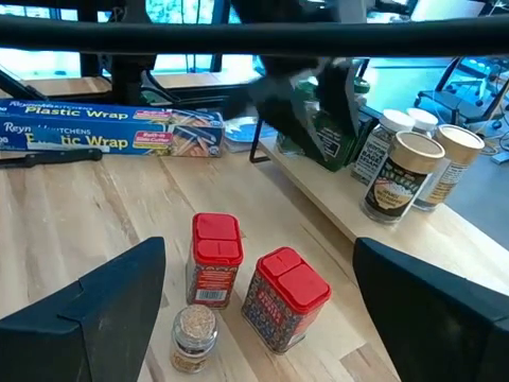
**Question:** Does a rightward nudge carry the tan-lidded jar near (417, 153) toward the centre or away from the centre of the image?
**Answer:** away from the centre

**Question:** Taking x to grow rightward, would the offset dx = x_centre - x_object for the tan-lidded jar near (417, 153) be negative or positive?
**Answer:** negative

